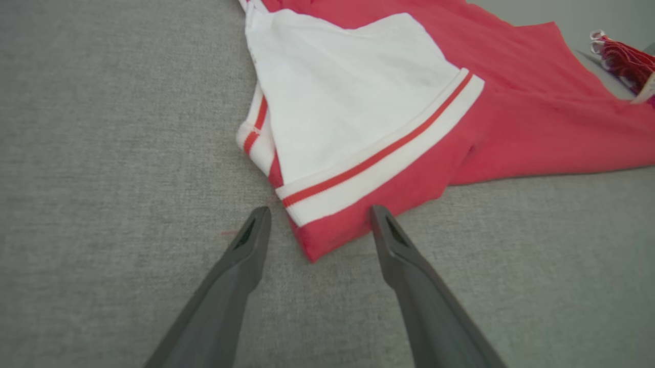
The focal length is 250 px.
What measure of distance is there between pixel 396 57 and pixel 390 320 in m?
0.149

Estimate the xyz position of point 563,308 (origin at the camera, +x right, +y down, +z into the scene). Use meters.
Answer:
(0.127, 0.061, 0.128)

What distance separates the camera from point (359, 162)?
11.9 centimetres

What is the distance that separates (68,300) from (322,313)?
0.283 ft

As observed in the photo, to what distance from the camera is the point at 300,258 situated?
0.338ft

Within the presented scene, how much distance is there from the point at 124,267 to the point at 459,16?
329mm

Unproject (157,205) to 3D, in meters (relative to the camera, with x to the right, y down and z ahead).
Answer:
(-0.066, 0.004, 0.097)

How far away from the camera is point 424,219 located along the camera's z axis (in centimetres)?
12.6

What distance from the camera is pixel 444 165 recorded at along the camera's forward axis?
0.131 m

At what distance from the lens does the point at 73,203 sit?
90 millimetres

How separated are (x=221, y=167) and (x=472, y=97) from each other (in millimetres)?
152

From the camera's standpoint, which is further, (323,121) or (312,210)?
(323,121)

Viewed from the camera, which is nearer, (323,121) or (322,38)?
(323,121)

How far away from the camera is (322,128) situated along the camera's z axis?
0.125 meters

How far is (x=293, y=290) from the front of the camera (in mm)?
97

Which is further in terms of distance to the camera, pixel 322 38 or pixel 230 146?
pixel 322 38

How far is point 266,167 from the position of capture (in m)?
0.110
